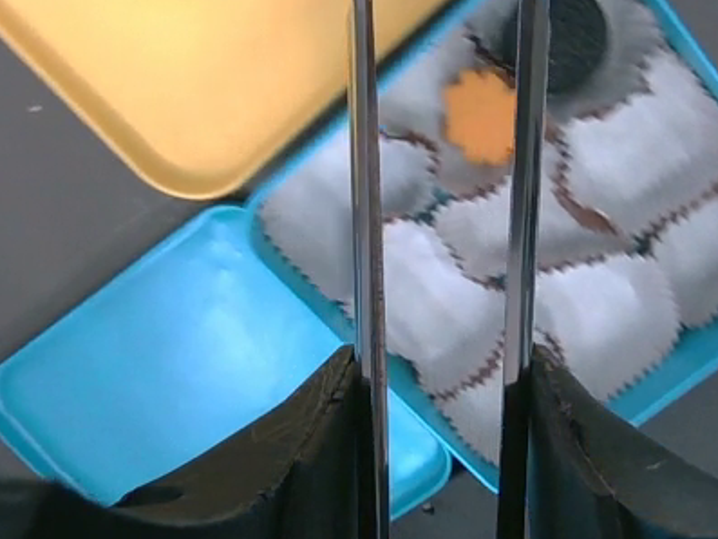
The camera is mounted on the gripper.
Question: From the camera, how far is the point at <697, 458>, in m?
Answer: 0.361 m

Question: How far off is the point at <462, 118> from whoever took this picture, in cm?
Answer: 30.9 cm

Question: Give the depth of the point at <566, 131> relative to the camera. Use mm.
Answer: 298 mm

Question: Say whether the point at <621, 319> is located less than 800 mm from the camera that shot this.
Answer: yes

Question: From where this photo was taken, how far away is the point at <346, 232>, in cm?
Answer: 33.6 cm

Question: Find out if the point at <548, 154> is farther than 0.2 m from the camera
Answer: yes

